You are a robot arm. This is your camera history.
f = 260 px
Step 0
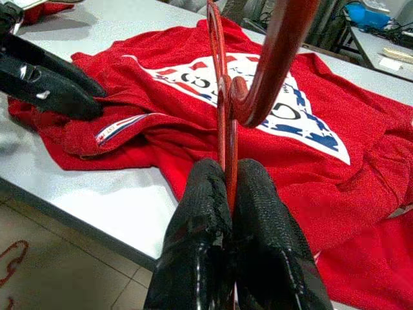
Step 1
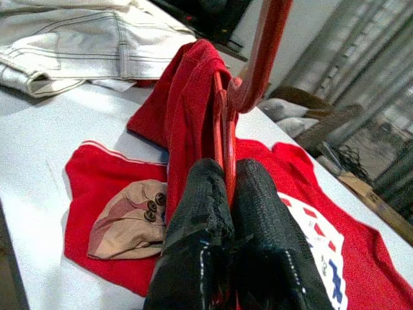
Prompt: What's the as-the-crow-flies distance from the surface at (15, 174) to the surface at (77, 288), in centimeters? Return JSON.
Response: {"result_cm": 11.4}

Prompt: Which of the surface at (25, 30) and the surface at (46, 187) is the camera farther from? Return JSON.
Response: {"result": "surface at (25, 30)"}

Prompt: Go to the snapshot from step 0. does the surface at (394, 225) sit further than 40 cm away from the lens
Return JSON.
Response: {"result": false}

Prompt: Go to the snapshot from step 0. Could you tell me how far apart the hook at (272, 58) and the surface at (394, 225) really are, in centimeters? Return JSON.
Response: {"result_cm": 24.1}

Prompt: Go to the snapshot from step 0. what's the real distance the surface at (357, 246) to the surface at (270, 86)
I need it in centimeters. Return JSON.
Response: {"result_cm": 17.8}

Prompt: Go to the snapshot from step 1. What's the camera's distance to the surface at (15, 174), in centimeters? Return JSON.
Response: {"result_cm": 22.4}

